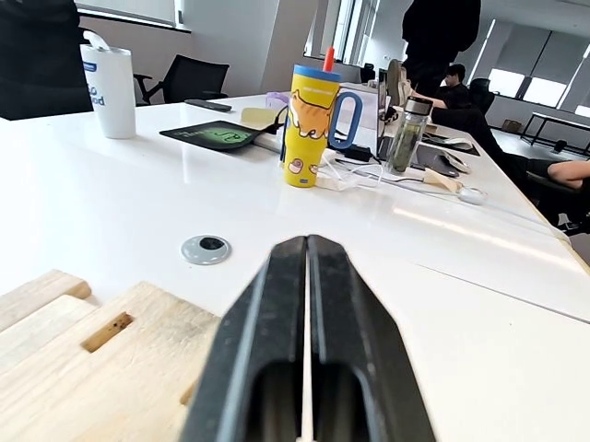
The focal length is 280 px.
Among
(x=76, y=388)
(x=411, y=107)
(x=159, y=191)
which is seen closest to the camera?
(x=76, y=388)

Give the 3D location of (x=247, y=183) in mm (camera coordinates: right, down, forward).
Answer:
(-101, -95, 530)

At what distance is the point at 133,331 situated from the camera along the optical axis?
207 millimetres

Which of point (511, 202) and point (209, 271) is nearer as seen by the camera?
point (209, 271)

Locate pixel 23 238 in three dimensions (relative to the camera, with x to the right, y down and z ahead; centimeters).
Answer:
(-30.1, 0.6, 30.3)

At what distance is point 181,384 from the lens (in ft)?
0.595

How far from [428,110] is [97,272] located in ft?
2.329

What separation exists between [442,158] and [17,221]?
104.3 cm

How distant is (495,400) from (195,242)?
0.338 m

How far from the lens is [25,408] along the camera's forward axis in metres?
0.154

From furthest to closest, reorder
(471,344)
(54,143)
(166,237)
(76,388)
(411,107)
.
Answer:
1. (411,107)
2. (54,143)
3. (166,237)
4. (471,344)
5. (76,388)

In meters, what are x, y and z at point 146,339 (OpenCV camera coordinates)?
(-0.112, 0.077, 0.204)

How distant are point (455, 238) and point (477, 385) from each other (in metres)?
0.290

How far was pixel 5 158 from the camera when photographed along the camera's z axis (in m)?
0.448

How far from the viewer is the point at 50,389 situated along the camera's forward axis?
0.166m

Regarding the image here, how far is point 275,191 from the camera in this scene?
1.717ft

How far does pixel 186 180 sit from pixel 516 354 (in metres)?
0.518

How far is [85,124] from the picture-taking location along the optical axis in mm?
652

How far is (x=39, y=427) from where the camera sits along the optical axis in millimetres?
148

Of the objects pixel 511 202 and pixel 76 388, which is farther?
pixel 511 202

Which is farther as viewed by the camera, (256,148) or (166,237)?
(256,148)

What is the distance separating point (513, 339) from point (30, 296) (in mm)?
451

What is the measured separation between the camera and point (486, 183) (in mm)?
795
